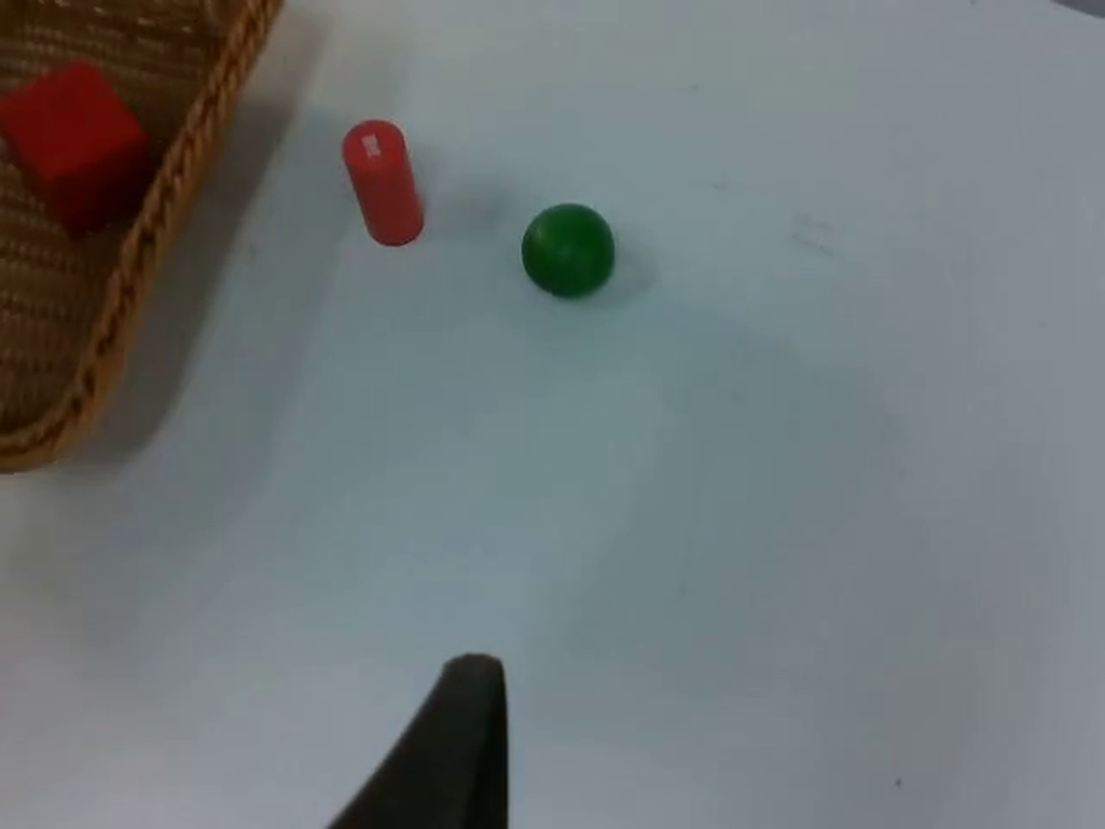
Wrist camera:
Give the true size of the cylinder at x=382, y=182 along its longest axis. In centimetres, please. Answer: That's around 6.7 cm.
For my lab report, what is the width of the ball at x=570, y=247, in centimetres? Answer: Approximately 4.4 cm.
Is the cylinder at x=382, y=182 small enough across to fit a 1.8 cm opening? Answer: no
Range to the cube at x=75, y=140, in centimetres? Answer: The camera is 49.0 cm from the cube at x=75, y=140.
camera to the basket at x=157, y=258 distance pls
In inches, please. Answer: Estimated at 18.4 in.
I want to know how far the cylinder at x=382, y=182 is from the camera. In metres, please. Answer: That's 0.492 m.
